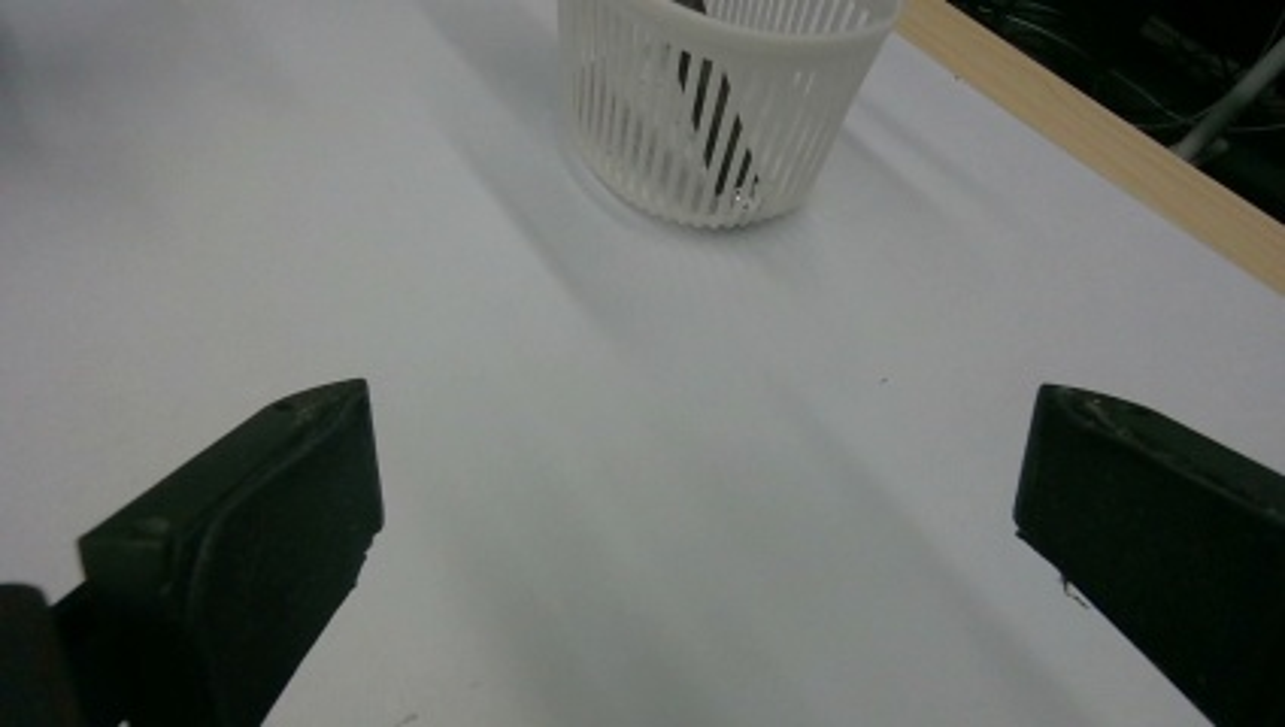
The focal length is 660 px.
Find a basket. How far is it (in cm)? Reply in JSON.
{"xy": [710, 83], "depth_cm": 21.7}
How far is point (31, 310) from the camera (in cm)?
23.1
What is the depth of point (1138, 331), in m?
0.270
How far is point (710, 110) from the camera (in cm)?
22.7
